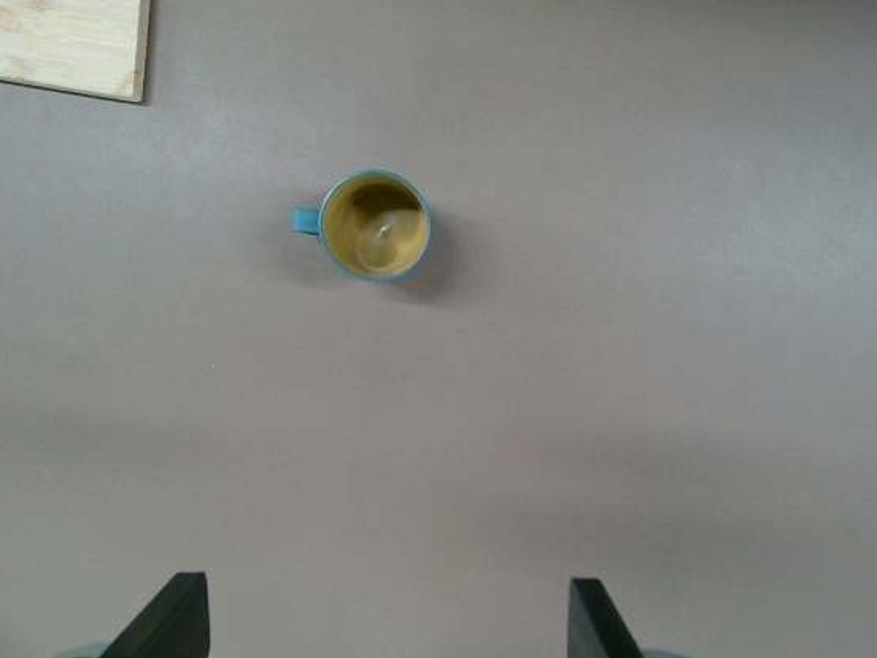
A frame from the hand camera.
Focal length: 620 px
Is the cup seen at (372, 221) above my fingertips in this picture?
Yes.

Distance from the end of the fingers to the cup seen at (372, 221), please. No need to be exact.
0.43 meters from the fingertips.

